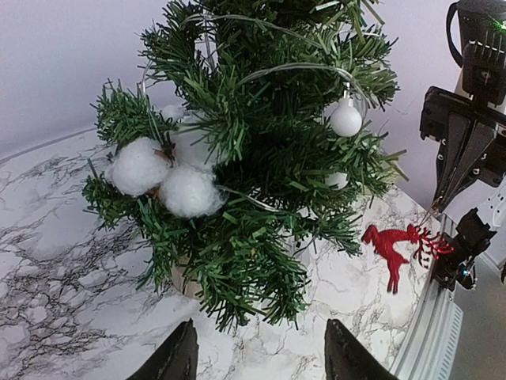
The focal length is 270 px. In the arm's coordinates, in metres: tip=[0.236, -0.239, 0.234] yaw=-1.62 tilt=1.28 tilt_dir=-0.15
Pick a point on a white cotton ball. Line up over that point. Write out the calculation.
White cotton ball: at (188, 193)
Going straight down, the gripper lands: below the image
Gap right in the image: about -0.038 m
Gap up in the image: about 0.067 m
Image right, in the arm's axes = (cos(yaw), sin(yaw)) = (cos(-1.62), sin(-1.62)) = (-0.049, -0.999)
Image up, in the arm's axes = (-sin(yaw), cos(yaw)) = (0.999, -0.049)
Move = gap right * image right + gap up * image up = -0.038 * (-0.049, -0.999) + 0.067 * (0.999, -0.049) = (0.069, 0.035) m
New position = tip + move = (0.236, -0.239) + (0.069, 0.035) = (0.305, -0.204) m
Distance to move = sqrt(0.069^2 + 0.035^2) = 0.077 m
Lined up before moving (within 0.02 m)? 0.077 >= 0.02, so no
